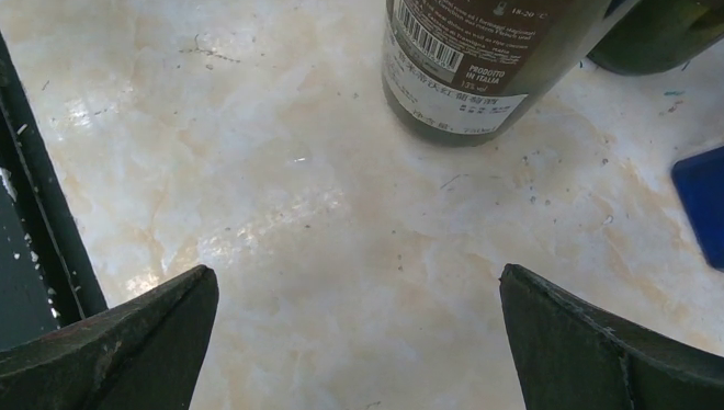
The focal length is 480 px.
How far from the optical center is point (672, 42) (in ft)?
0.672

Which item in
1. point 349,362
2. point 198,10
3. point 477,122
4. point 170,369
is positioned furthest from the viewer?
point 198,10

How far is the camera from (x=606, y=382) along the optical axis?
0.278 ft

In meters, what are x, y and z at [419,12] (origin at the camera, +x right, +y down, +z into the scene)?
(0.016, -0.055, 0.135)

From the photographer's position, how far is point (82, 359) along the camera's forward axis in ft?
0.262

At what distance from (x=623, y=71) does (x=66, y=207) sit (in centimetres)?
29.3

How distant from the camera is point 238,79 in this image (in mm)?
248

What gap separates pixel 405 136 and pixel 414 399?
13.0cm

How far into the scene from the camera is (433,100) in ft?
0.584

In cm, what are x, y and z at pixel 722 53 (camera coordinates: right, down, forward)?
(19.3, -8.1, 24.8)

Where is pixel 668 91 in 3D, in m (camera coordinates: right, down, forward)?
(0.162, -0.060, 0.246)

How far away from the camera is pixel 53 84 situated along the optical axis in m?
0.249

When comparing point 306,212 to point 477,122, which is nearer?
point 477,122

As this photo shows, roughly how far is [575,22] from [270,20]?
0.179 m

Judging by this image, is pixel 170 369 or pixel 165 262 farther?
pixel 165 262

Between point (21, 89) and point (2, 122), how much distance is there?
2.0 cm

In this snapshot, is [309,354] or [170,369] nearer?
[170,369]

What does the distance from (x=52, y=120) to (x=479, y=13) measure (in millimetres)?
229

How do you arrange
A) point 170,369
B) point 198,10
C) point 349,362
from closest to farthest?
point 170,369, point 349,362, point 198,10

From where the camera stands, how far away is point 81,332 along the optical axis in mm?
92

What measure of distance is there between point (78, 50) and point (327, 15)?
132mm

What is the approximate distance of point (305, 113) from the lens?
0.246 metres

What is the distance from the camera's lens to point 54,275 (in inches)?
9.32
